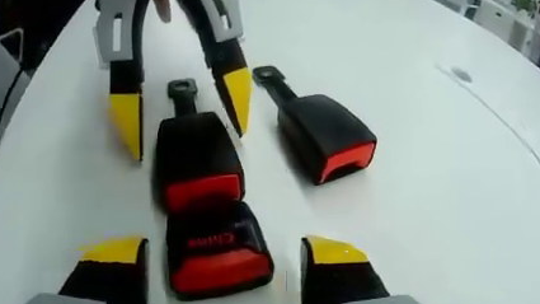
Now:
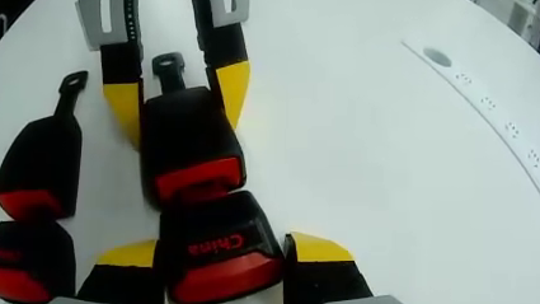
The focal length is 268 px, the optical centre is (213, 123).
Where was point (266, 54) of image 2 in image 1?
[341, 75]
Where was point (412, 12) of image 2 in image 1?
[432, 39]
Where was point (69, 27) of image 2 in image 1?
hidden
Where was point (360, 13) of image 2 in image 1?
[395, 42]
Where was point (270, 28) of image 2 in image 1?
[335, 55]
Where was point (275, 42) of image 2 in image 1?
[344, 66]
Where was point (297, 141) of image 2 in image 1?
[385, 138]
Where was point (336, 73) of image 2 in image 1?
[393, 91]
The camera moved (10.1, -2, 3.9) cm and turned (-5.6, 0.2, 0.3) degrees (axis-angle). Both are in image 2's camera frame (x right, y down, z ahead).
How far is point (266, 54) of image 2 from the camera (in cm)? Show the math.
In image 1: (341, 75)
Lens distortion: too large to triangulate
Depth: about 24.3 cm
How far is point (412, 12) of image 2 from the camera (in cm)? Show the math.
In image 1: (432, 39)
Lens distortion: too large to triangulate
Depth: about 31.8 cm
